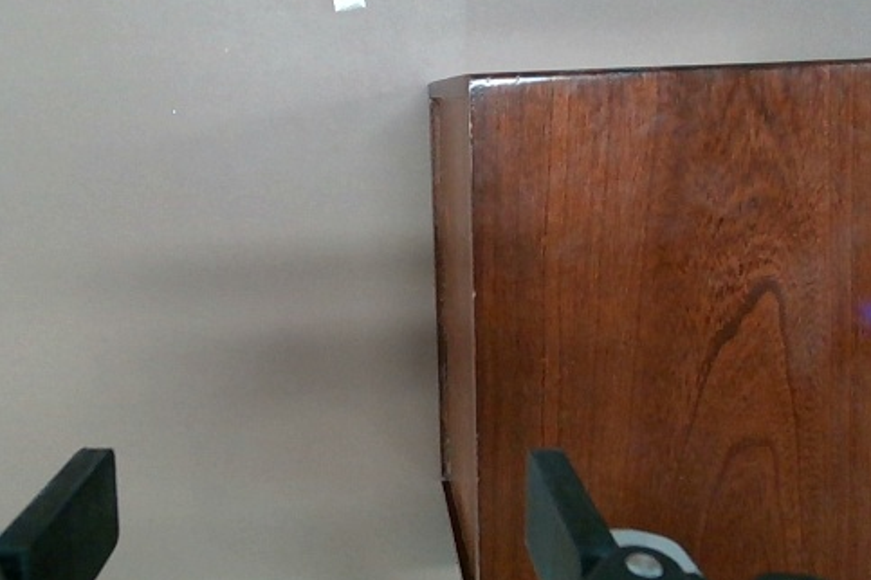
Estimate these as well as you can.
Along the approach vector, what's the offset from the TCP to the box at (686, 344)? 20.4 centimeters or so.
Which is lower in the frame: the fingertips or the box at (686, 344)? The fingertips are lower in the frame.
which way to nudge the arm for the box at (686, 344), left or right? For the box at (686, 344), it's right.
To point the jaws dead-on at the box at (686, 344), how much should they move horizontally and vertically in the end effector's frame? It's 18.0 centimeters right and 2.8 centimeters down in the gripper's frame.
